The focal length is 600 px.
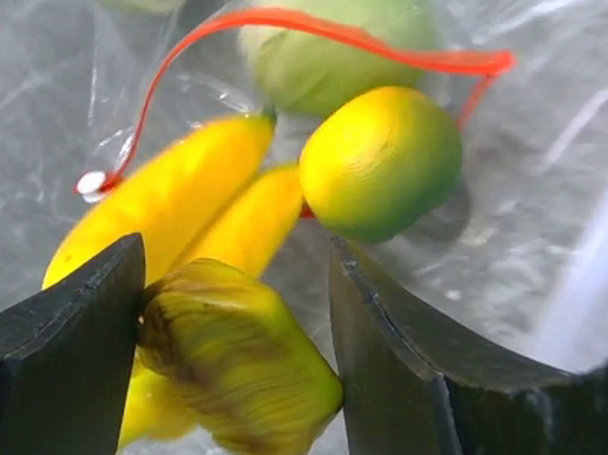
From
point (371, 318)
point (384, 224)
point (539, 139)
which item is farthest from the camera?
point (539, 139)

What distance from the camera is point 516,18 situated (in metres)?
0.34

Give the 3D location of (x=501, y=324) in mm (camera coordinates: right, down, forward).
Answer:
(101, 49, 319)

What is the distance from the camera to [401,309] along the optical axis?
0.327 feet

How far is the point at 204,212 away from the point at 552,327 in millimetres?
189

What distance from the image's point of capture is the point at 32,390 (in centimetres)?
7.7

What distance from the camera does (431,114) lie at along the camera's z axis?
0.26 meters

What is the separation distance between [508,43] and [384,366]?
0.30 meters

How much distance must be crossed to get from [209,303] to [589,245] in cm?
24.5

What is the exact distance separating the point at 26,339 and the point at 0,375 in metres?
0.01

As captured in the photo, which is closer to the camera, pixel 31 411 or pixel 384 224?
pixel 31 411

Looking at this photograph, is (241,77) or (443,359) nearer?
(443,359)

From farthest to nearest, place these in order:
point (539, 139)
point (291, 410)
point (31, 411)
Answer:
point (539, 139), point (291, 410), point (31, 411)

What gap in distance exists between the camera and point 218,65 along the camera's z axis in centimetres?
38.3

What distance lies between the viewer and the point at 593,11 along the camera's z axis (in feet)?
1.08

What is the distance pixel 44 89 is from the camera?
427 millimetres

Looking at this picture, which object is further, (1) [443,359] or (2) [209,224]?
(2) [209,224]

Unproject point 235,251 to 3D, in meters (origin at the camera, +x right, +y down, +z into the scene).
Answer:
(-0.026, 0.009, 0.227)

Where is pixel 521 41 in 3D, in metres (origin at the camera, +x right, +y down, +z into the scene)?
(0.122, -0.105, 0.336)

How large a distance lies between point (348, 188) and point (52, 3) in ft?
1.07

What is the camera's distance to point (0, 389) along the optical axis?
0.223ft

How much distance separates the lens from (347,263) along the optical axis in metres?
0.13

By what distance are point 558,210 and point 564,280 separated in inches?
1.41
